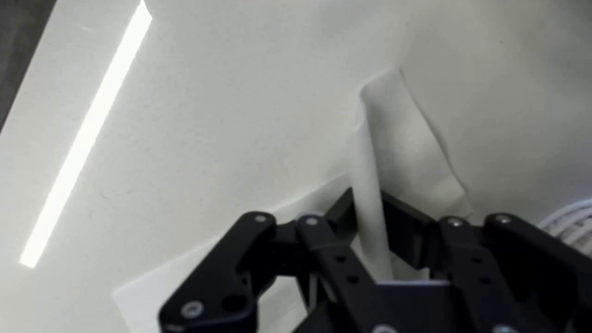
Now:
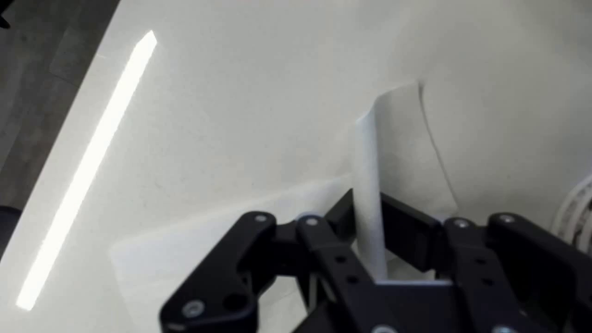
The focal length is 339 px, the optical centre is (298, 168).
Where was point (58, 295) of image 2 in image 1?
[4, 299]
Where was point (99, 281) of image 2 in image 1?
[44, 288]
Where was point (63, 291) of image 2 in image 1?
[9, 296]
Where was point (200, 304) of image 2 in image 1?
on the gripper
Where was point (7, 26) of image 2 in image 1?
out of view
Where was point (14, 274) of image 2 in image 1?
out of view
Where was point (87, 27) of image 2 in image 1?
out of view
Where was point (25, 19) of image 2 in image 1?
out of view
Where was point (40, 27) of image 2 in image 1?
out of view
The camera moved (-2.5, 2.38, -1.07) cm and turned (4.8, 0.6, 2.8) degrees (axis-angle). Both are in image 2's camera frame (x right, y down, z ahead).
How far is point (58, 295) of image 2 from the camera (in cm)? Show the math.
Same point in image 1: (4, 299)
Lens distortion: small
Without the rotation = (4, 299) rotated by (-4.8, -0.6, -2.8) degrees = (-6, 350)
Disparity in x = -6 − 58 = -64 px
Pixels from centre = -6 − 298 = -304 px
Depth = (focal length × move right − pixels from centre × move ahead) / disparity = (339 × (-2.5) − (-304) × (-1.07)) / (-64) = (-847.5 − 325.28) / (-64) = -1172.78 / (-64) = 18.3 cm
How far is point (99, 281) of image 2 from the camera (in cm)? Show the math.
Same point in image 1: (44, 288)
Lens distortion: small
Without the rotation = (44, 288) rotated by (-4.8, -0.6, -2.8) degrees = (36, 335)
Disparity in x = 36 − 99 = -63 px
Pixels from centre = 36 − 298 = -262 px
Depth = (focal length × move right − pixels from centre × move ahead) / disparity = (339 × (-2.5) − (-262) × (-1.07)) / (-63) = (-847.5 − 280.34) / (-63) = -1127.84 / (-63) = 17.9 cm
